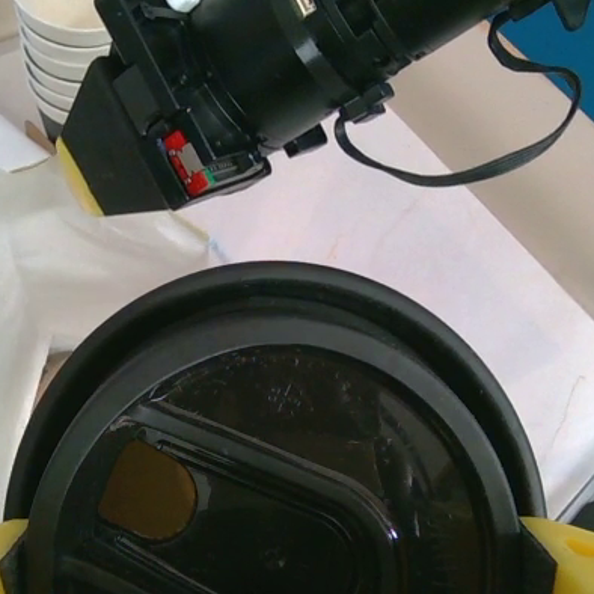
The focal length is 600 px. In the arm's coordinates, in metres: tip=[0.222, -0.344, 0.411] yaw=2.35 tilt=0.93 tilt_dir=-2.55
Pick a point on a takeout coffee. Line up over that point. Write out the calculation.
Takeout coffee: pixel (273, 498)
Going straight down, the gripper lands at: (276, 551)
Error right in the image ≈ -0.003 m
Error up in the image ≈ 0.007 m
Image right, in the arm's axes = (cos(yaw), sin(yaw)) = (cos(2.35), sin(2.35)) = (-0.703, 0.711)
Image up, in the arm's axes = (-sin(yaw), cos(yaw)) = (-0.711, -0.703)
Move = error right × image right + error up × image up = -0.003 × (-0.703, 0.711) + 0.007 × (-0.711, -0.703) = (-0.003, -0.007) m
Goal = tip + move = (0.222, -0.344) + (-0.003, -0.007) = (0.219, -0.351) m
Length of the move = √((-0.003)² + (-0.007)²) = 0.008 m
Already lined up (within 0.02 m)? 0.008 < 0.02, so yes
